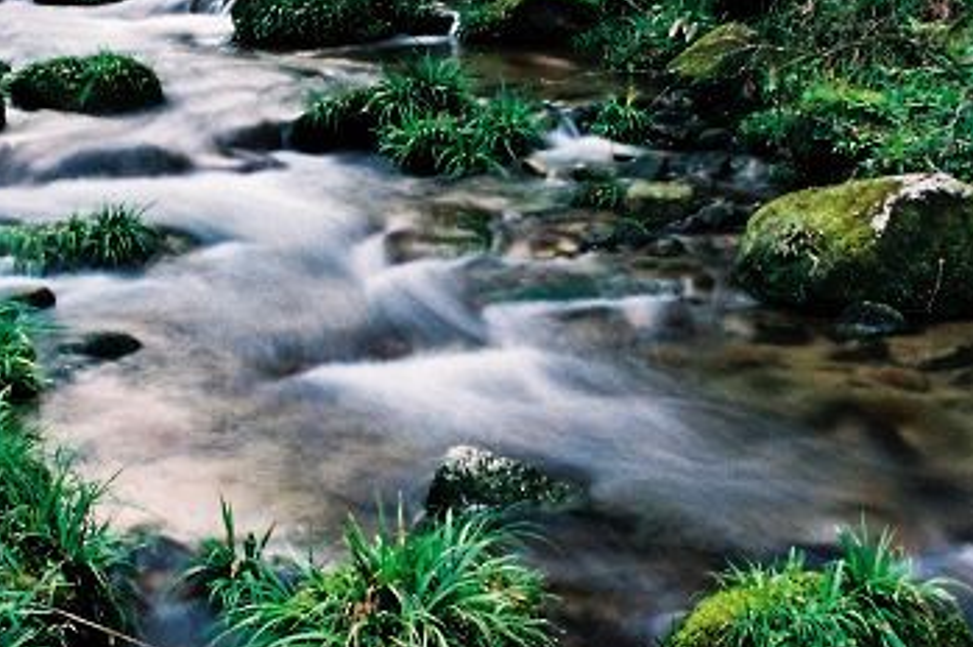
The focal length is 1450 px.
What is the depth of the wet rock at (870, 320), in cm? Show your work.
Opposite edges: (833, 327), (905, 318)
Real size ≈ 34.0 cm
Size in pixels = sqrt((905 - 833)^2 + (327 - 318)^2) = 73 px
Distance = focal length * real size / size in pixels = 1450 * 34.0 / 73 = 675.3 cm
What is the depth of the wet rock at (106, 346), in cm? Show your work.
Opposite edges: (71, 348), (143, 344)
Real size ≈ 32.1 cm
Size in pixels = sqrt((143 - 71)^2 + (348 - 344)^2) = 72 px
Distance = focal length * real size / size in pixels = 1450 * 32.1 / 72 = 646.5 cm
